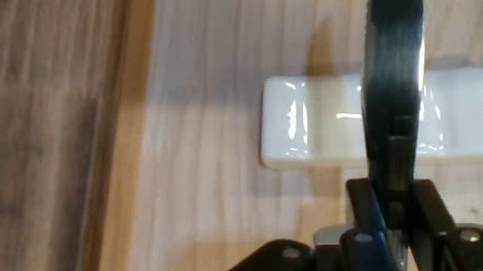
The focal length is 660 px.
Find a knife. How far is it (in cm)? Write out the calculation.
Position in the image: (395, 49)
Edge pixels: (366, 32), (422, 36)
Apparent size = sqrt((422 - 366)^2 + (36 - 32)^2) = 56 px
Real size: about 1.3 cm
Depth = focal length * real size / apparent size = 660 * 1.3 / 56 = 15.3 cm
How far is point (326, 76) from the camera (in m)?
0.313
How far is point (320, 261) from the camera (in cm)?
13.9
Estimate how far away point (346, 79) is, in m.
0.308
